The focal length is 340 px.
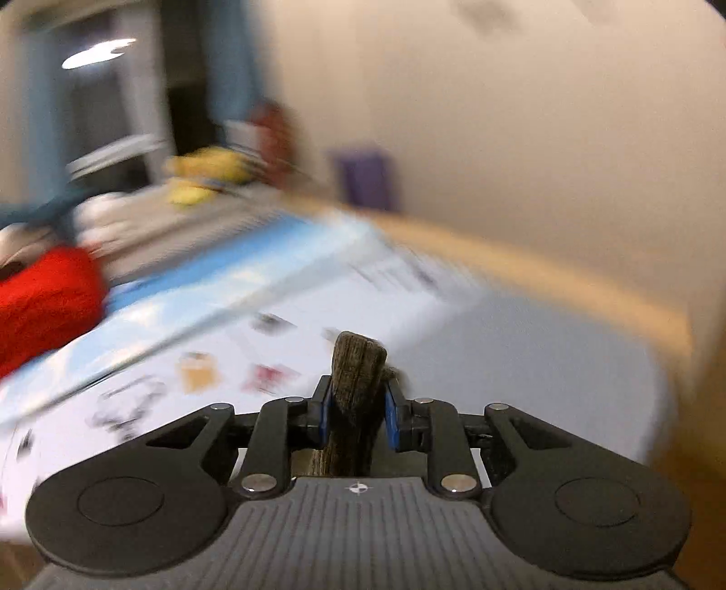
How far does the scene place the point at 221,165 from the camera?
1314mm

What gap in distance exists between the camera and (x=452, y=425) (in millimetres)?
81

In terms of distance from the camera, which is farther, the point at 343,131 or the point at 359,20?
the point at 343,131

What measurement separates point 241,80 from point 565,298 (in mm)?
1962

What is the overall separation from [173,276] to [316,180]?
0.810 meters

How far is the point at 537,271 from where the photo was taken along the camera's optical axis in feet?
1.867

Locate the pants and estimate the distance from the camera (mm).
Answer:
(357, 381), 117 mm

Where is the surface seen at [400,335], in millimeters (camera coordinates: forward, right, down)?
(545, 68, 48)

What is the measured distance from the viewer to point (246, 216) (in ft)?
4.567

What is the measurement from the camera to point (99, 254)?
1.061 metres

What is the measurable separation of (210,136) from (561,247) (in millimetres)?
2075

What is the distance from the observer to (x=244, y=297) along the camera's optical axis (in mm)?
761

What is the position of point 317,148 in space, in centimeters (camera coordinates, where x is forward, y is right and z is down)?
(142.4, -18.8, -71.7)

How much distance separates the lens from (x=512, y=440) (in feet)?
0.232

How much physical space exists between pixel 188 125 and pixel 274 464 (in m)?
2.349

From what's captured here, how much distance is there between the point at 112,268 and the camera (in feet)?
3.696

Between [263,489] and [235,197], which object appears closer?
[263,489]

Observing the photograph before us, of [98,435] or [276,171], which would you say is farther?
[276,171]
